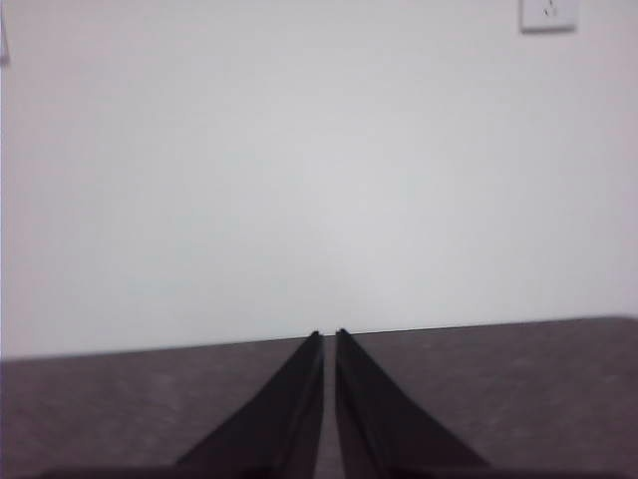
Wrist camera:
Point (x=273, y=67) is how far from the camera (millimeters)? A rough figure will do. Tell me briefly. The depth of point (x=273, y=67) is 708 mm.
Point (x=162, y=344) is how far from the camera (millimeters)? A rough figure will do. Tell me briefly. The depth of point (x=162, y=344) is 780 mm.
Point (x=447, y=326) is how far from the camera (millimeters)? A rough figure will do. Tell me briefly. The depth of point (x=447, y=326) is 774 mm.
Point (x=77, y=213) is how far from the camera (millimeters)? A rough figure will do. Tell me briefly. The depth of point (x=77, y=213) is 744 mm.
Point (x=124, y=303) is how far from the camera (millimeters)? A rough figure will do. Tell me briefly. The depth of point (x=124, y=303) is 768 mm.
